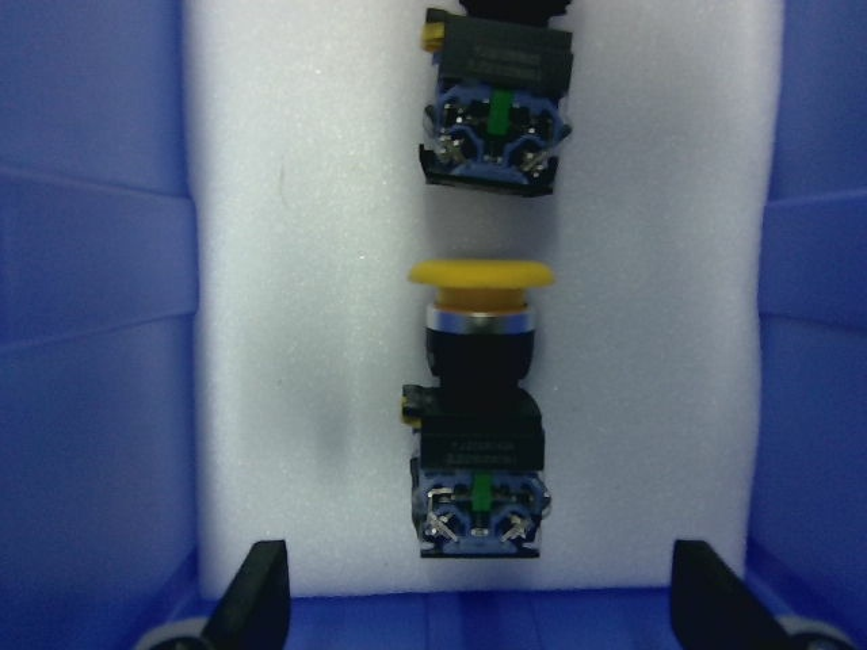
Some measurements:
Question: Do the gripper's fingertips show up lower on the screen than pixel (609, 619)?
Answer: No.

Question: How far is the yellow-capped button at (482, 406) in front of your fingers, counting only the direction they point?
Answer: The axial distance from the jaws to the yellow-capped button at (482, 406) is 0.3 inches.

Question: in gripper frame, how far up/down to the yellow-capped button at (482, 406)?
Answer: The up/down offset of the yellow-capped button at (482, 406) from the tool axis, in the gripper's frame, is 1.4 inches up.

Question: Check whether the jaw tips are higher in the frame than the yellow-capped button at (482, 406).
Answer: No.

